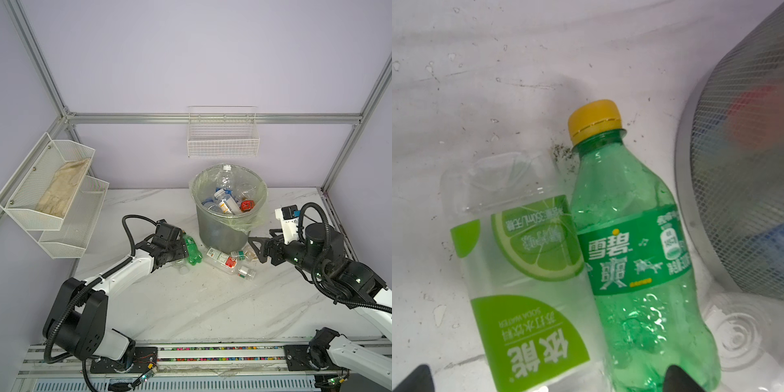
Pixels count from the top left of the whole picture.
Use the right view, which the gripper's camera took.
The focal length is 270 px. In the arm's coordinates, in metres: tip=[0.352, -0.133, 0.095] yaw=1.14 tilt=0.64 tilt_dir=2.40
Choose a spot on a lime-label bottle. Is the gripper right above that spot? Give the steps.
Lime-label bottle: at (527, 307)
Where the gripper would land: (535, 361)
Error right in the image ≈ -0.004 m
Error up in the image ≈ 0.021 m
Image right, in the arm's axes = (cos(yaw), sin(yaw)) = (cos(1.14), sin(1.14)) = (0.418, 0.909)
Image up, in the arm's axes = (-sin(yaw), cos(yaw)) = (-0.909, 0.418)
Move = error right × image right + error up × image up = -0.004 × (0.418, 0.909) + 0.021 × (-0.909, 0.418) = (-0.021, 0.005) m
Goal = tip + move = (0.352, -0.133) + (-0.021, 0.005) = (0.331, -0.128) m
Length of the move = √((-0.021)² + 0.005²) = 0.022 m
Lined up (within 0.02 m)? 0.022 ≥ 0.02, so no
